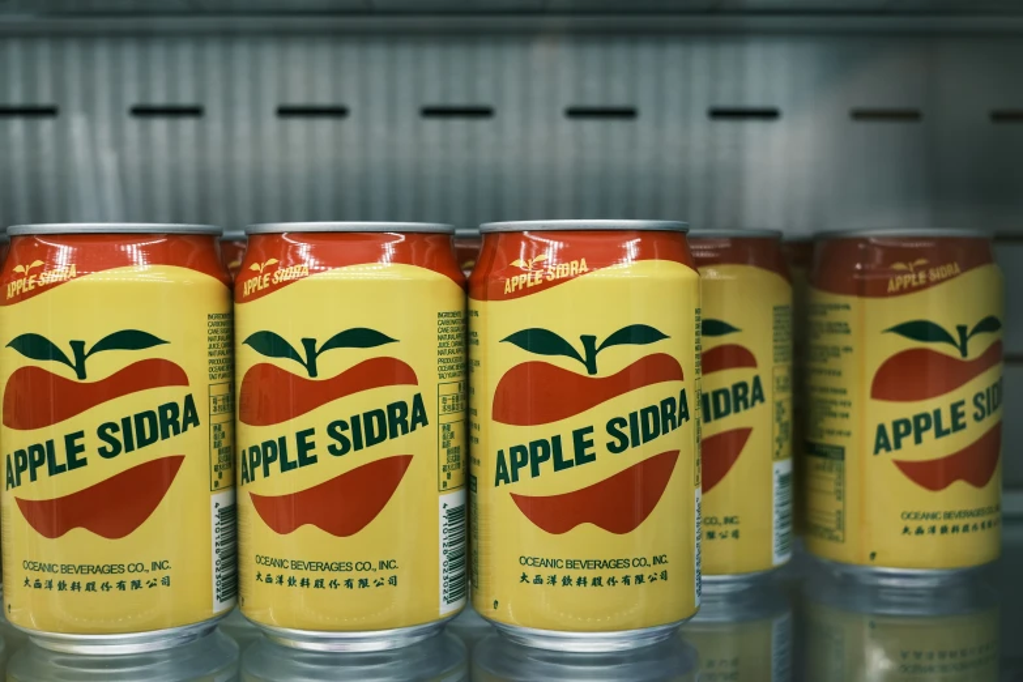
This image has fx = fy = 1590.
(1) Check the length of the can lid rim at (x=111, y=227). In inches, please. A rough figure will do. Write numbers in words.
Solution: Two inches.
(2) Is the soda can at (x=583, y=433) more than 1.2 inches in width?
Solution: Yes.
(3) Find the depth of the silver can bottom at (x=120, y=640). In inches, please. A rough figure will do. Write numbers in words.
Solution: Eighteen inches.
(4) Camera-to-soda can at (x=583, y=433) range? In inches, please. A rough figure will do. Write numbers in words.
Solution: Eighteen inches.
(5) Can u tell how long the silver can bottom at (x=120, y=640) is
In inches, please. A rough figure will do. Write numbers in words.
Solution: Two inches.
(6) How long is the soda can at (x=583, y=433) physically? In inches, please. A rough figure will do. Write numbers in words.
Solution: Five inches.
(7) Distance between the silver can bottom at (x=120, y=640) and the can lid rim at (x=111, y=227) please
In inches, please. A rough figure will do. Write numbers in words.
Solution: Five inches.
